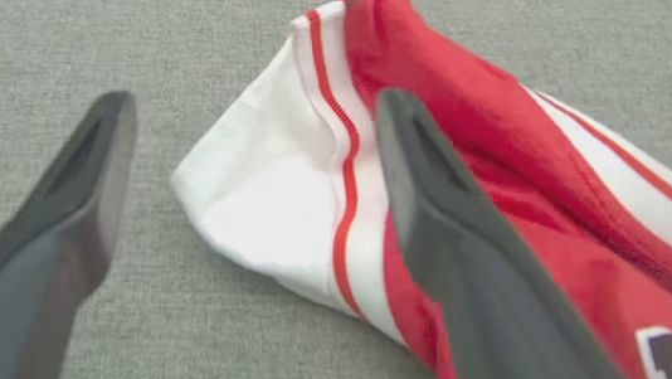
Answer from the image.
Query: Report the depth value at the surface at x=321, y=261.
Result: It's roughly 173 millimetres from the lens.
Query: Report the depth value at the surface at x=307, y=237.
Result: It's roughly 176 millimetres from the lens.
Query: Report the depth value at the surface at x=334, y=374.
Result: It's roughly 176 millimetres from the lens.
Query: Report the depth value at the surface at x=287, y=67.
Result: It's roughly 171 millimetres from the lens.
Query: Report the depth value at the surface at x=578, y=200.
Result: It's roughly 180 millimetres from the lens.
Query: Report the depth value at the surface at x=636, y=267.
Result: It's roughly 182 millimetres from the lens.
